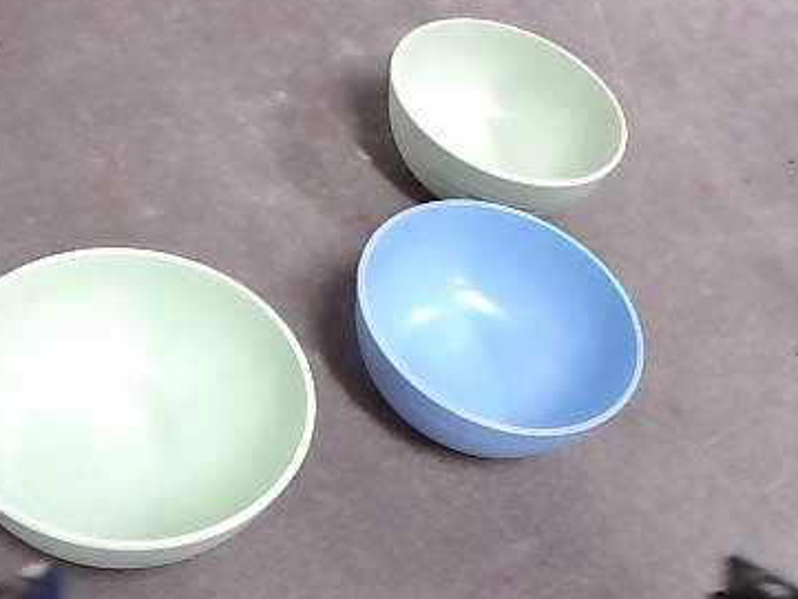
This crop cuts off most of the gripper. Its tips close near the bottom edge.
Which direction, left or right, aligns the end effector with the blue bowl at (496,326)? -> Right, no doubt.
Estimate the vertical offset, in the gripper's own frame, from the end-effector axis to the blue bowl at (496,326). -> It's 7.5 centimeters down.
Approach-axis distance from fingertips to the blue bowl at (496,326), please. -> 37.5 centimeters forward.
